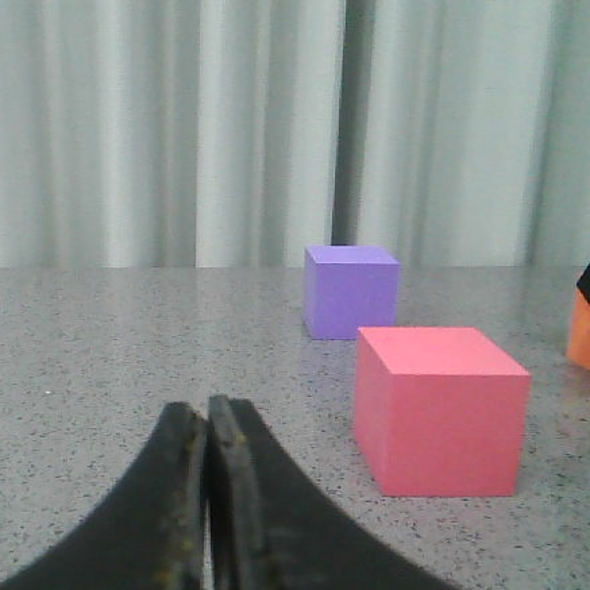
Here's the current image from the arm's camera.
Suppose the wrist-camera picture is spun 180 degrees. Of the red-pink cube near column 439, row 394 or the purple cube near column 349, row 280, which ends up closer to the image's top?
The red-pink cube.
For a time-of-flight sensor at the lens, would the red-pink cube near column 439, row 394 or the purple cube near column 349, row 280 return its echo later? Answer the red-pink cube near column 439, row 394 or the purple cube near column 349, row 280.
The purple cube.
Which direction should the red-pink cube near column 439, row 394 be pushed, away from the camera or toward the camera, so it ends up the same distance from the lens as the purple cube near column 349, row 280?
Away from the camera.
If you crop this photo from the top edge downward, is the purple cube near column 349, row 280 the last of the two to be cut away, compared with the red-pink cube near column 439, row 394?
No.
